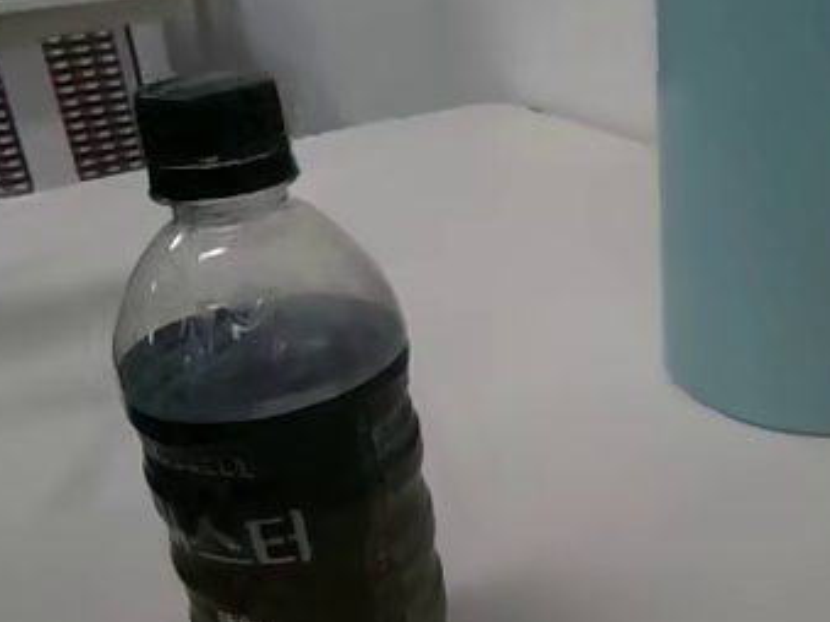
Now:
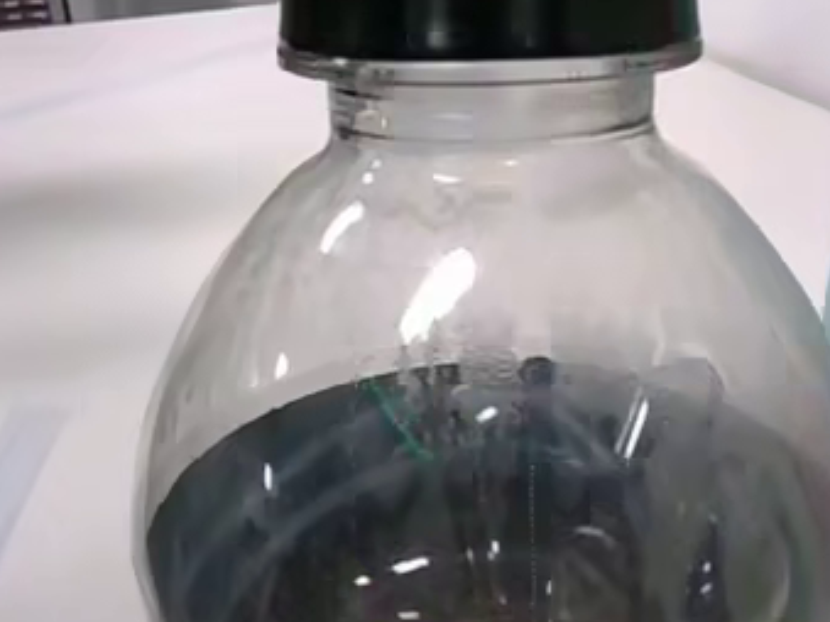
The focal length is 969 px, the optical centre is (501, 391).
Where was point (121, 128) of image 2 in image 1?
hidden
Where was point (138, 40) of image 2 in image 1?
hidden
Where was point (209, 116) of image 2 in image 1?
hidden
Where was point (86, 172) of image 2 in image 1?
hidden
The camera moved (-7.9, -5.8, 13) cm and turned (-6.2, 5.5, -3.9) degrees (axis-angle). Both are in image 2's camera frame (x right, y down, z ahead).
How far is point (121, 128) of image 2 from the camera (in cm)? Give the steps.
Match in image 1: hidden, so can't triangulate
Depth ≈ 52.3 cm
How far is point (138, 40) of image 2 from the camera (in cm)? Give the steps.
Match in image 1: hidden, so can't triangulate
Depth ≈ 66.8 cm
